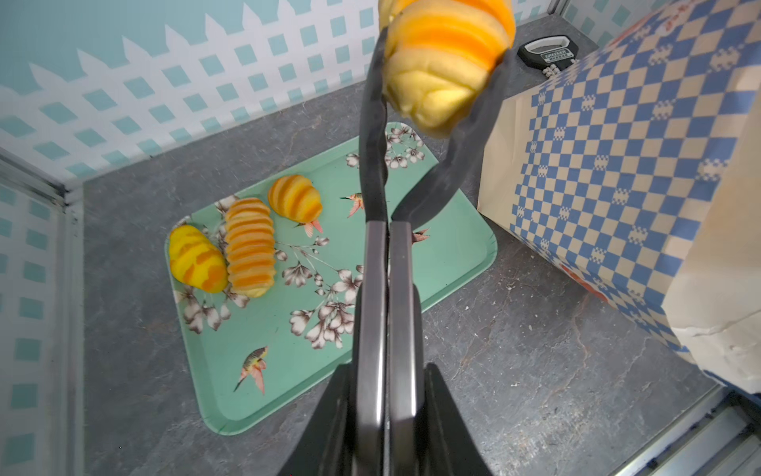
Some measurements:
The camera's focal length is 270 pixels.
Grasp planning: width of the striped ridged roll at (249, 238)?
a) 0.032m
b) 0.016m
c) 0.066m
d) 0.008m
c
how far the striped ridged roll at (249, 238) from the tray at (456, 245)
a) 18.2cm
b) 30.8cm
b
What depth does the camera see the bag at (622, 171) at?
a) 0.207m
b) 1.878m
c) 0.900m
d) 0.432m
a
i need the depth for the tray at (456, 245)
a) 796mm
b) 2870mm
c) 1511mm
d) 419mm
d
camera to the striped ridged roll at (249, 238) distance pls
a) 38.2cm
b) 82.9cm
a
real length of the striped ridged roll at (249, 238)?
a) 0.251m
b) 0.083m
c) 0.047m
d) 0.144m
d
